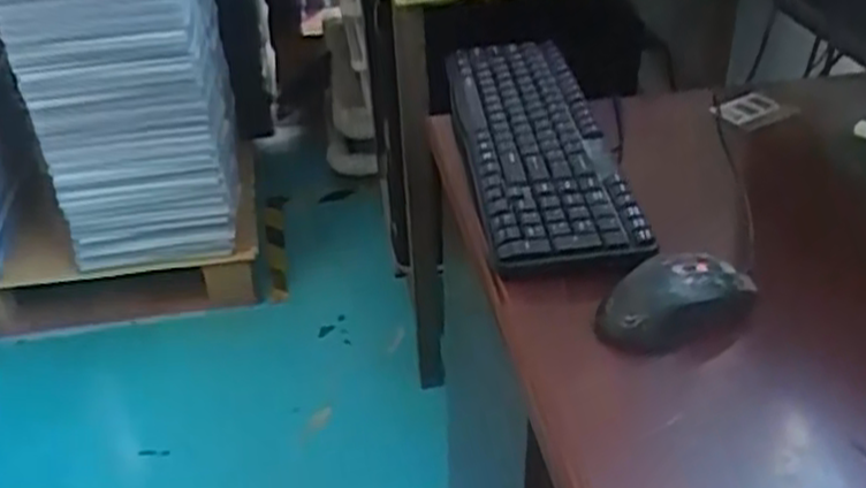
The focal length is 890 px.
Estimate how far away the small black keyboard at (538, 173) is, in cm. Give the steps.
Opposite edges: (514, 44), (579, 263)
Real size ≈ 20.2 cm
Size in pixels = √((579 − 514)² + (263 − 44)²) = 228 px
Depth = focal length × real size / size in pixels = 890 × 20.2 / 228 = 78.9 cm
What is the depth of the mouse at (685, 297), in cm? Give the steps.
Opposite edges: (595, 333), (749, 275)
Real size ≈ 11.1 cm
Size in pixels = √((749 − 595)² + (333 − 275)²) = 165 px
Depth = focal length × real size / size in pixels = 890 × 11.1 / 165 = 59.9 cm
